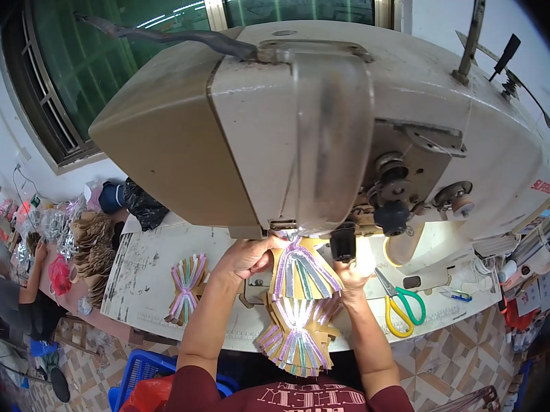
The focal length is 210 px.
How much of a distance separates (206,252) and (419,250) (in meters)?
0.48

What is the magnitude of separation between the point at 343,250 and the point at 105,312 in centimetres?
63.7

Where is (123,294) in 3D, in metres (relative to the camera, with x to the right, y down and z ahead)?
(-0.412, 0.241, 0.429)

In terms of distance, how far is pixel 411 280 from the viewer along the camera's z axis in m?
0.40

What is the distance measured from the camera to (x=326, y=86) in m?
0.06

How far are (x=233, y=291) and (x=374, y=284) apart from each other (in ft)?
1.01

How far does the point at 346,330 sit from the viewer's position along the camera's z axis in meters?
0.36

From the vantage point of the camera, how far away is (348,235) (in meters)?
0.16

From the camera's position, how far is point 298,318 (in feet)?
1.17

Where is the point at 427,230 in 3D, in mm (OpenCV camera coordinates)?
(277, 43, 307)

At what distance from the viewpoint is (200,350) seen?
27.9 cm

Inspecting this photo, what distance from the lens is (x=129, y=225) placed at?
0.56 metres

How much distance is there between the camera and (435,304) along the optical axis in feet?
1.13

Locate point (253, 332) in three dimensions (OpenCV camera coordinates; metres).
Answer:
(-0.043, 0.259, 0.375)

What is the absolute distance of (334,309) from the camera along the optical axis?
1.239ft
